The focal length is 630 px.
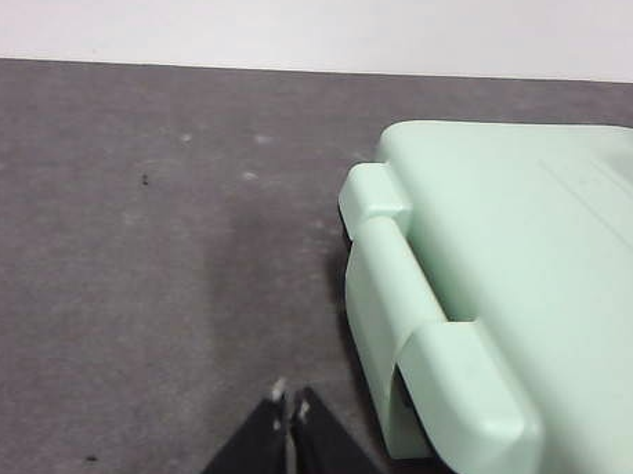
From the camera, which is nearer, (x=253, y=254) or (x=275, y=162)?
(x=253, y=254)

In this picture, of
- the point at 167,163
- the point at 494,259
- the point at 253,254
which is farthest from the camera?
the point at 167,163

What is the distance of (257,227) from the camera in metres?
0.40

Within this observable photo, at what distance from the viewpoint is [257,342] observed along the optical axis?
309 millimetres

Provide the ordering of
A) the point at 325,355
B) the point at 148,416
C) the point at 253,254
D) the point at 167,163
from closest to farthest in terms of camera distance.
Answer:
1. the point at 148,416
2. the point at 325,355
3. the point at 253,254
4. the point at 167,163

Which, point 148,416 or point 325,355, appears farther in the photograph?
point 325,355

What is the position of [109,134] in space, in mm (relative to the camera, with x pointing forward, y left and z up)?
(506, 167, 83)

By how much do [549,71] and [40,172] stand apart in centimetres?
58.9

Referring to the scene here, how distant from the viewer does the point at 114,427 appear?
0.26 meters

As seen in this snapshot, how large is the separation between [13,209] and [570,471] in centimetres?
35.2

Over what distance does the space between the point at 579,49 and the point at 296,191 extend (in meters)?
0.48

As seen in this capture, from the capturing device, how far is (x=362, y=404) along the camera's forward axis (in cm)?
28.0

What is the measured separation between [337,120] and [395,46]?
7.28 inches

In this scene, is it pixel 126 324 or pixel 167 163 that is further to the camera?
pixel 167 163

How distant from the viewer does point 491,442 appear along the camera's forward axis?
0.18 m

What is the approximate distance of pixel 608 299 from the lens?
216mm

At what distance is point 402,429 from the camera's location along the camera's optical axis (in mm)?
239

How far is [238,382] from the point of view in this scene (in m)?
0.28

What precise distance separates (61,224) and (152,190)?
7.0cm

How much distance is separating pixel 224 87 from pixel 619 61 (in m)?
0.48

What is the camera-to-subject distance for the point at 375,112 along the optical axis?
60.9 centimetres

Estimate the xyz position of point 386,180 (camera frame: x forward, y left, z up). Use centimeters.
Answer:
(30.3, -3.3, 2.7)

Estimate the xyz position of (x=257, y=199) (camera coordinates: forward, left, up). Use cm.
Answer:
(43.7, 4.1, 2.6)
